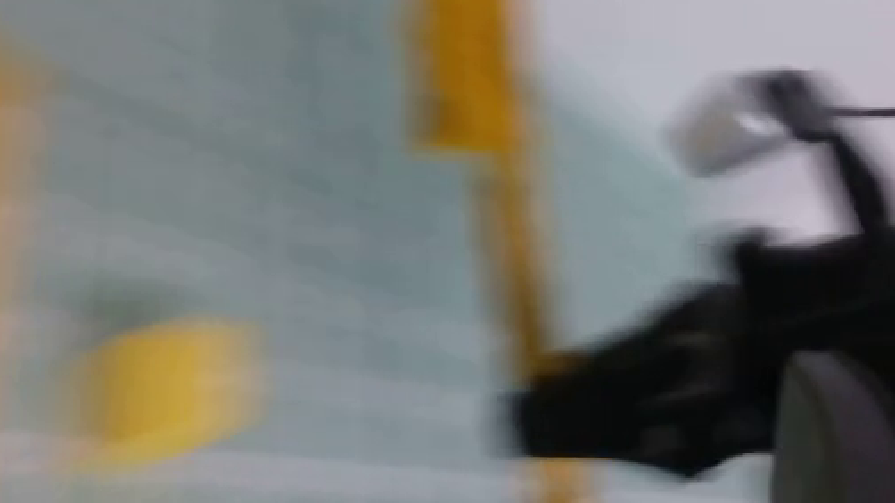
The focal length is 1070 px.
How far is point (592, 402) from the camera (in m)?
0.343
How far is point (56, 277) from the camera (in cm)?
43.4
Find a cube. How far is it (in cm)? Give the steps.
Position in the image: (166, 389)
Edges: (153, 325), (177, 455)
Apparent size = sqrt((177 - 153)**2 + (455 - 325)**2) = 132 px
Real size ~ 5.6 cm
Depth = focal length * real size / apparent size = 1070 * 5.6 / 132 = 45.4 cm
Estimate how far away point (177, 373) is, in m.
0.464
